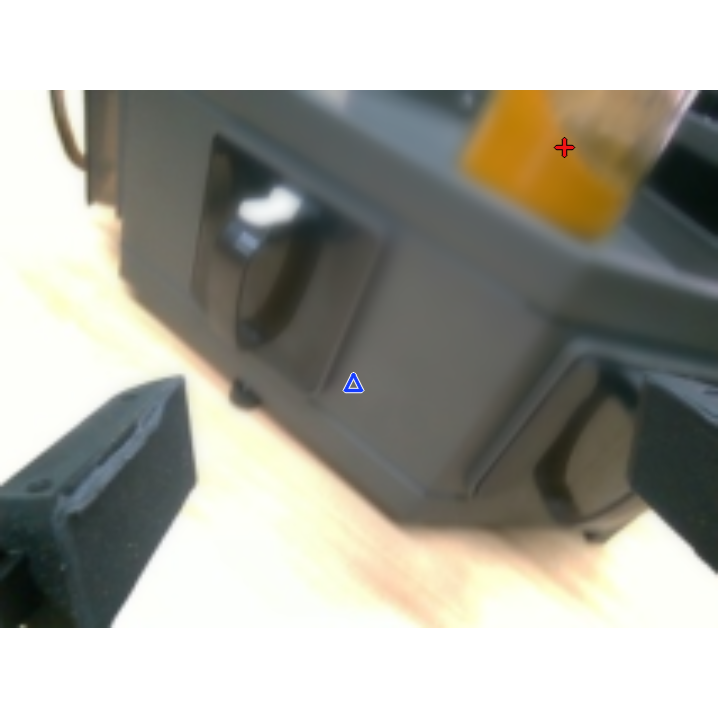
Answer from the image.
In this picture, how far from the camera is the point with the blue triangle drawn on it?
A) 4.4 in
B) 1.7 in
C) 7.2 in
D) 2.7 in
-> C
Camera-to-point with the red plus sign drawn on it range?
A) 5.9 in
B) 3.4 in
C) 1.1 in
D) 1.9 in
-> A
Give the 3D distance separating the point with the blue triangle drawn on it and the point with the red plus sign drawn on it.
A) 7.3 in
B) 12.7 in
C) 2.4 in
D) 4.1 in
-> D
